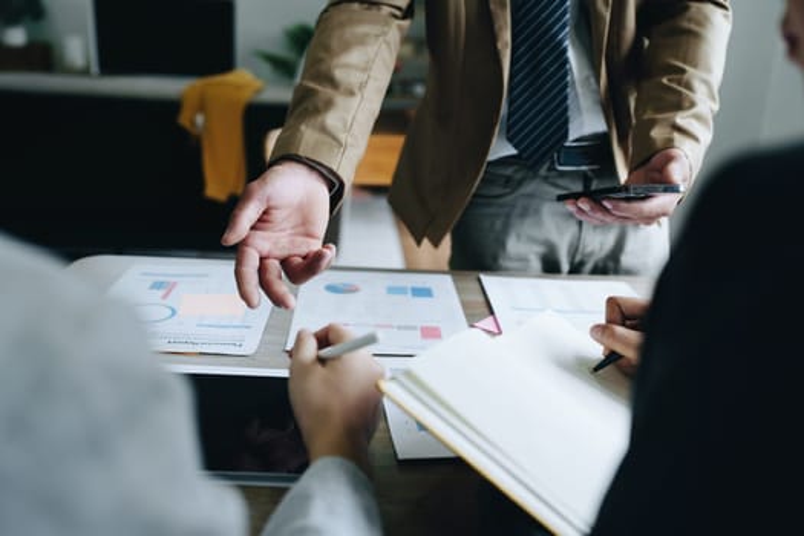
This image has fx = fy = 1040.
Q: I'm trying to figure out if the gray trousers or the document with text near (382, 308) is closer to the camera. Which?
1) the document with text
2) the gray trousers
A: 1) the document with text
Q: I'm trying to figure out if the pen in hand near (349, 346) or the yellow fabric on chair is closer to the camera. Which?
1) the yellow fabric on chair
2) the pen in hand
A: 2) the pen in hand
Q: What does the document with text near (382, 308) measure lengthwise?
1) 0.15 m
2) 0.41 m
3) 0.68 m
4) 0.25 m
A: 4) 0.25 m
